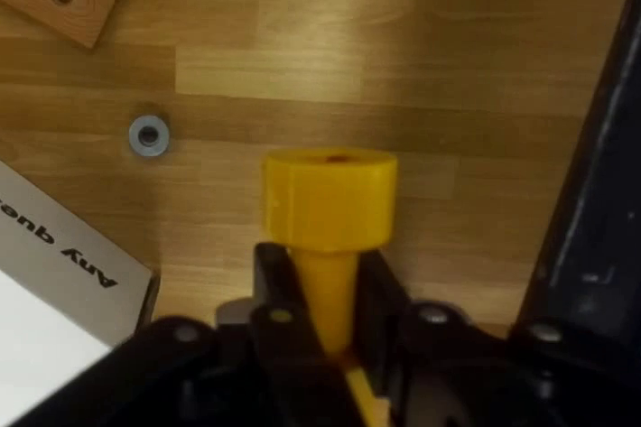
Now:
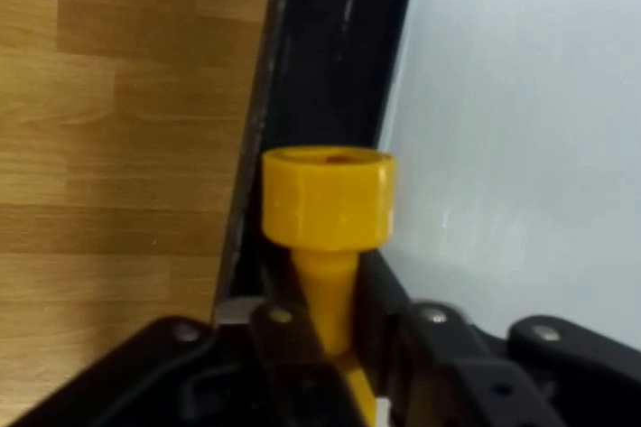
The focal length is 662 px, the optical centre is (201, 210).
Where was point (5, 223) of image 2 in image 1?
[302, 119]
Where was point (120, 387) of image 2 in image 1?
on the gripper
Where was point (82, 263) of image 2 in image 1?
hidden
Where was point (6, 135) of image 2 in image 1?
[308, 36]
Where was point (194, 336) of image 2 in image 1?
on the gripper
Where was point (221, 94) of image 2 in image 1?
out of view
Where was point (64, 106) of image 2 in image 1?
[363, 7]
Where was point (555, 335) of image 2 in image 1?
on the gripper
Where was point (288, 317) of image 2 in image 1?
on the gripper
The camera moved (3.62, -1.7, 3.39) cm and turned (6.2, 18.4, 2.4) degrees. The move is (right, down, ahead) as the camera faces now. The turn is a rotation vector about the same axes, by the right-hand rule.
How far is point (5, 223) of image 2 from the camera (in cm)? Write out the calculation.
In image 1: (302, 119)
Lens distortion: small
Without the rotation = (302, 119) rotated by (-6.2, -18.4, -2.4) degrees = (85, 192)
Disparity in x = 85 - 5 = 80 px
Pixels from centre = 85 - 201 = -116 px
Depth = (focal length · move right - pixels from centre · move ahead) / disparity = (662 · 3.62 - (-116) · 3.39) / 80 = (2396.44 - (-393.24)) / 80 = 2789.68 / 80 = 34.9 cm
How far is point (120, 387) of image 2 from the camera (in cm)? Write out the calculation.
In image 1: it moves with the camera, so can't triangulate
Estimated depth ≈ 10.4 cm
